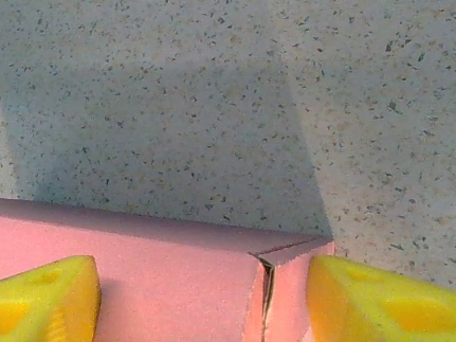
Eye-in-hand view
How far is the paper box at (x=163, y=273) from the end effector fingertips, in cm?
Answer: 0.9 centimetres
